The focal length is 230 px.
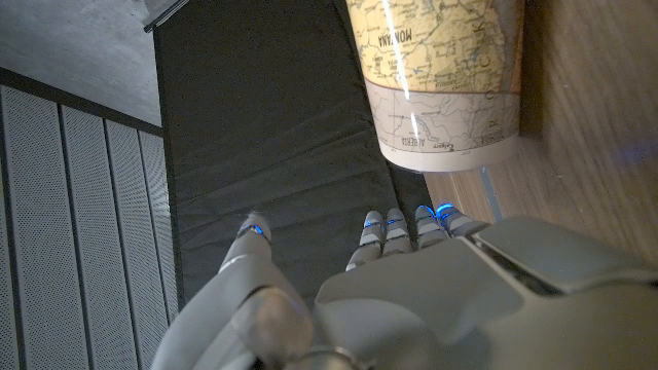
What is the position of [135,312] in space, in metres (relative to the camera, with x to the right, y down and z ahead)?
(-1.088, 0.598, 1.272)

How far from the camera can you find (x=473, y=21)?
0.117m

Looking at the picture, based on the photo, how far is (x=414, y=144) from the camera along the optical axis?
0.499 feet

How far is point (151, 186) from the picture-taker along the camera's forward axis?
151.5 centimetres

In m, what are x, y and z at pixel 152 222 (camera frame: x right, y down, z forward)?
(-1.150, 0.155, 1.477)

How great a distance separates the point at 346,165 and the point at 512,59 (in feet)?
1.733

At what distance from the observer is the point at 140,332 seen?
127.6cm

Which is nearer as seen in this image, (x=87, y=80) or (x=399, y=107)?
(x=399, y=107)

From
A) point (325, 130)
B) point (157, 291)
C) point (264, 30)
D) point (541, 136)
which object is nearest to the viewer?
point (541, 136)

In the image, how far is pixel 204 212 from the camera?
79.7 cm

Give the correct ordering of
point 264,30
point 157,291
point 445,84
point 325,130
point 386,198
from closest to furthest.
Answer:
point 445,84, point 386,198, point 325,130, point 264,30, point 157,291

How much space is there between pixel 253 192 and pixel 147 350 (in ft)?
4.089

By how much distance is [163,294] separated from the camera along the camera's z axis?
143.9 cm

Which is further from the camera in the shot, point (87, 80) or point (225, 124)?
point (87, 80)

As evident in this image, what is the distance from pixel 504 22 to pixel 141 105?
1875 mm

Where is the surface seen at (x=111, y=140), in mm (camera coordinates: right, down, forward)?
(-1303, -308, 1358)

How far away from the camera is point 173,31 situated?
93.8 centimetres

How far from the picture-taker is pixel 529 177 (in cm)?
17.2

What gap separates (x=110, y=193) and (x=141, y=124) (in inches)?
19.71

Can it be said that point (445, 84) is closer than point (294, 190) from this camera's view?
Yes

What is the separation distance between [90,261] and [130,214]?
0.295 m

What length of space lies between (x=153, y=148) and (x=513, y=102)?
1994 mm

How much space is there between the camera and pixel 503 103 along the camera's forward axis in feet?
0.449
